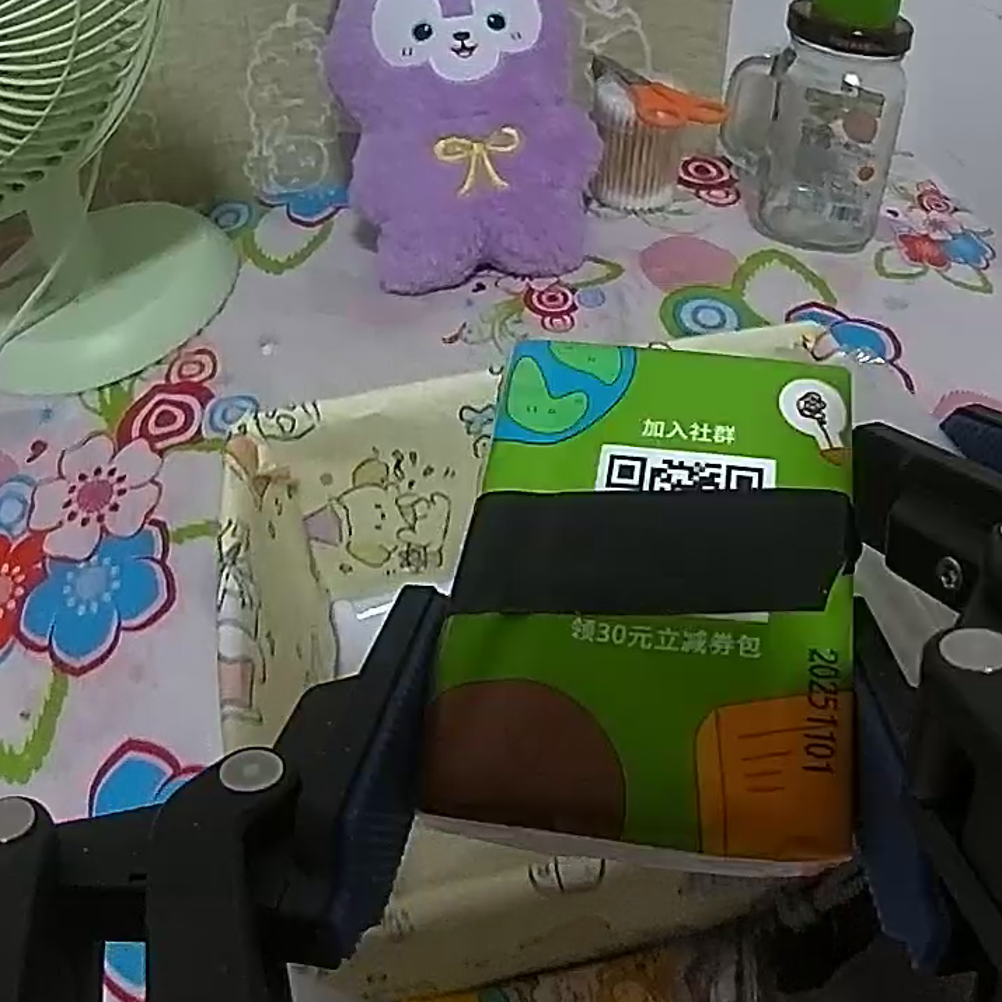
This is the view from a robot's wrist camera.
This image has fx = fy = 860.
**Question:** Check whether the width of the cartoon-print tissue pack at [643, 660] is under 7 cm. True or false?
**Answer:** true

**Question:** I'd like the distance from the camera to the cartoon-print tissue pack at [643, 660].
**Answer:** 10 cm

